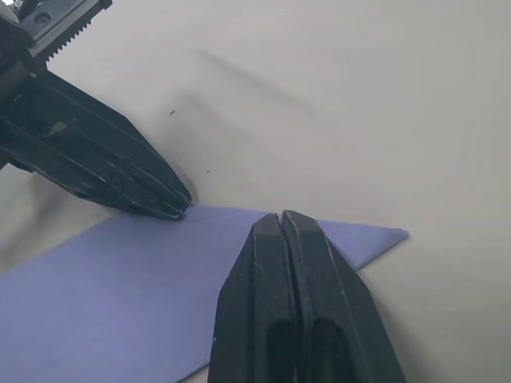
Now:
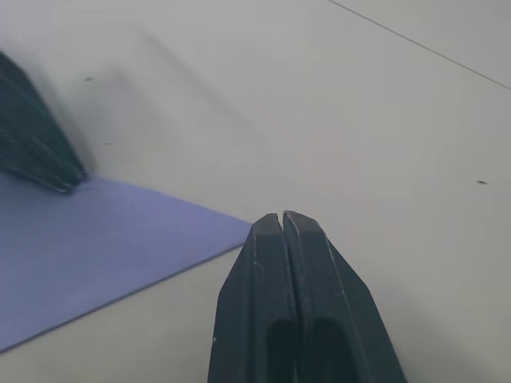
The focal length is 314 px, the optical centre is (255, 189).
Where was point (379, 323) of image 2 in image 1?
on the gripper
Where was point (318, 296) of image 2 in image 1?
on the gripper
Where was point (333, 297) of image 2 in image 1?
on the gripper
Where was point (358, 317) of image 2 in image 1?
on the gripper
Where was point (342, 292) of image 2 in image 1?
on the gripper
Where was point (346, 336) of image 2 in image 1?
on the gripper
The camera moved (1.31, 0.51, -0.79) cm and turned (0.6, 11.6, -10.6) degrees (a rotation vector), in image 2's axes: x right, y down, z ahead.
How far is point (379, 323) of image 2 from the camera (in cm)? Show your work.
In image 1: it moves with the camera, so can't triangulate
Depth ≈ 5.9 cm
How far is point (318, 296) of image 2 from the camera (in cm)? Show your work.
In image 1: it moves with the camera, so can't triangulate
Depth ≈ 6.0 cm
